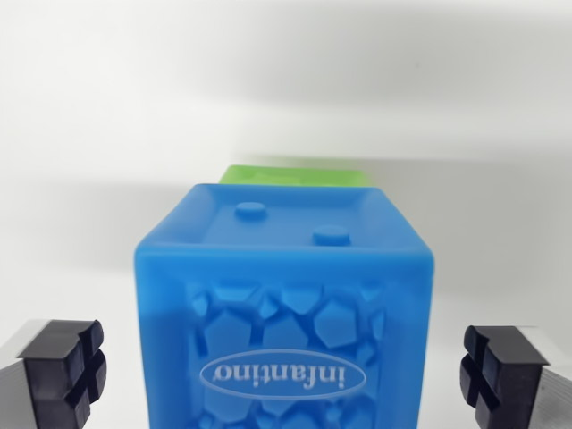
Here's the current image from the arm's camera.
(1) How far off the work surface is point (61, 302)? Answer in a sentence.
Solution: Measured up from the work surface, point (61, 302) is at 0.0 cm.
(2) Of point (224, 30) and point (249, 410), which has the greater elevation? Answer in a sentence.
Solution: The one that's higher is point (249, 410).
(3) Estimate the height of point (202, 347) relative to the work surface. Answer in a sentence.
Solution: Measured up from the work surface, point (202, 347) is at 10.4 cm.
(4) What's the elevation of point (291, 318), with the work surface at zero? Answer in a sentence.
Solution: Relative to the work surface, the height of point (291, 318) is 10.3 cm.
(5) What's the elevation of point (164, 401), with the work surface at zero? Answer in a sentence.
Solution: Point (164, 401) is 10.5 cm above the work surface.
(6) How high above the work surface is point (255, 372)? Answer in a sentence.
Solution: Point (255, 372) is 10.3 cm above the work surface.
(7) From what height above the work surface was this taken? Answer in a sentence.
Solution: The lens's height over the work surface is 17.8 cm.
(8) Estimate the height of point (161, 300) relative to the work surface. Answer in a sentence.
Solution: Point (161, 300) is 10.5 cm above the work surface.
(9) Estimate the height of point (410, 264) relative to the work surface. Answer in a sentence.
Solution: Measured up from the work surface, point (410, 264) is at 10.4 cm.
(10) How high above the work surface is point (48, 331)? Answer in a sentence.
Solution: Measured up from the work surface, point (48, 331) is at 9.2 cm.
